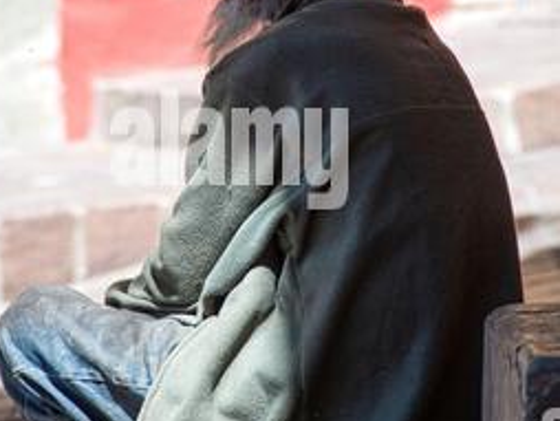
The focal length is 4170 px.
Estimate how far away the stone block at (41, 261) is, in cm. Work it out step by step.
Endpoints: (10, 219), (10, 299)
Real size ≈ 25.2 cm
Size in the image = 299 - 219 = 80 px
Distance = focal length × real size / size in the image = 4170 × 25.2 / 80 = 1313.5 cm
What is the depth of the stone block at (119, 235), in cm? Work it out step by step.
Endpoints: (85, 230), (159, 230)
Real size ≈ 24.1 cm
Size in the image = 159 - 85 = 74 px
Distance = focal length × real size / size in the image = 4170 × 24.1 / 74 = 1358.1 cm
